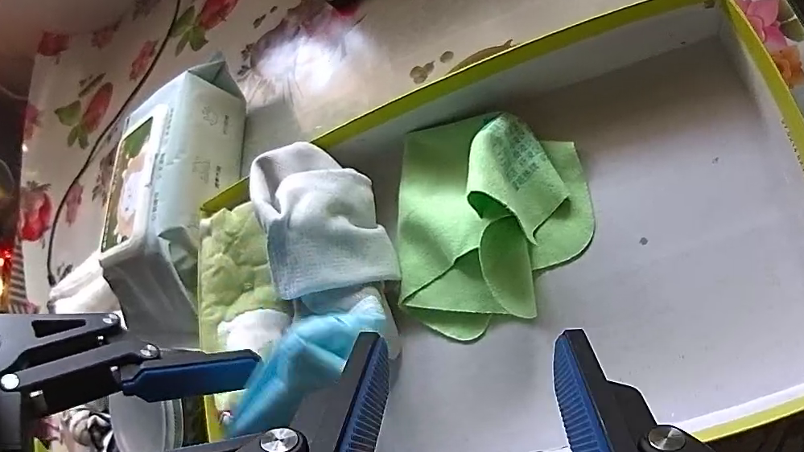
- Ignore everything else; how wide is the green cloth near x=492, y=205?
- 8.2 centimetres
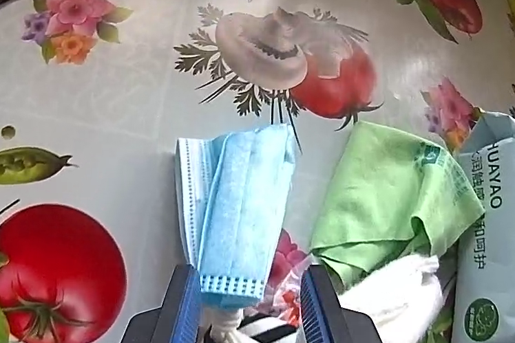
- Ignore everything else; how wide is the blue face mask near x=232, y=179?
- 4.2 centimetres
